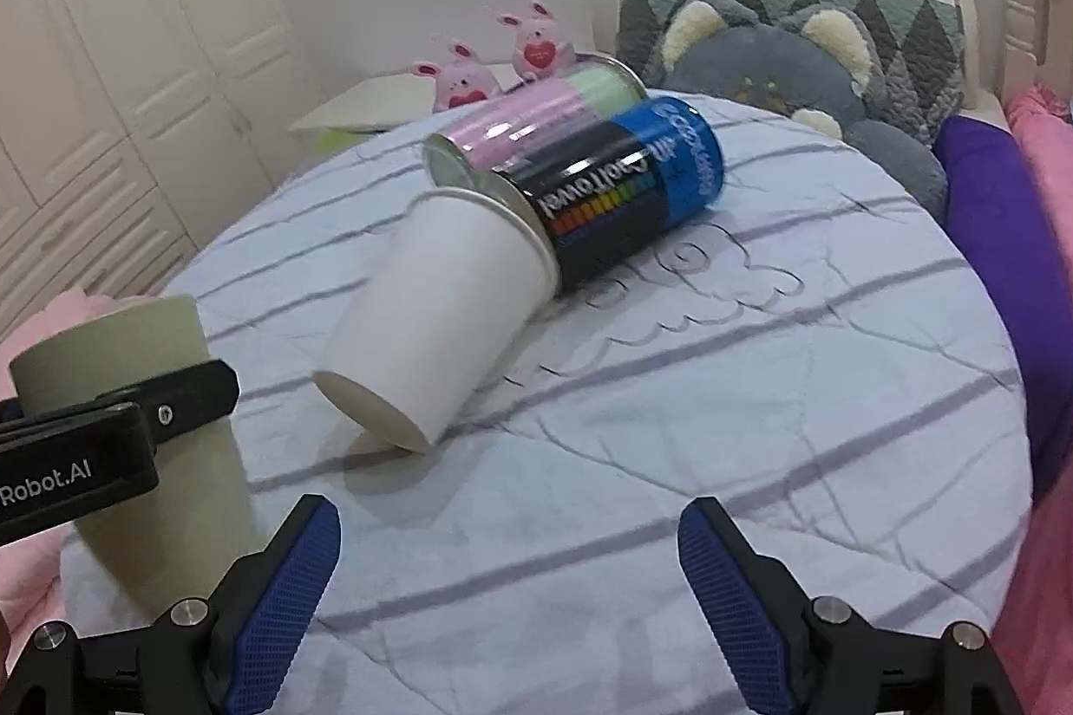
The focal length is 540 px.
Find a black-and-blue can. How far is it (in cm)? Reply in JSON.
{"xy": [624, 180], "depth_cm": 21.6}
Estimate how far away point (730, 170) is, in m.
0.280
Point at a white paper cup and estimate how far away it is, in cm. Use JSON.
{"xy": [461, 278], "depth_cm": 19.0}
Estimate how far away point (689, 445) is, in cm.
17.4
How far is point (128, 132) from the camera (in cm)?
133.4
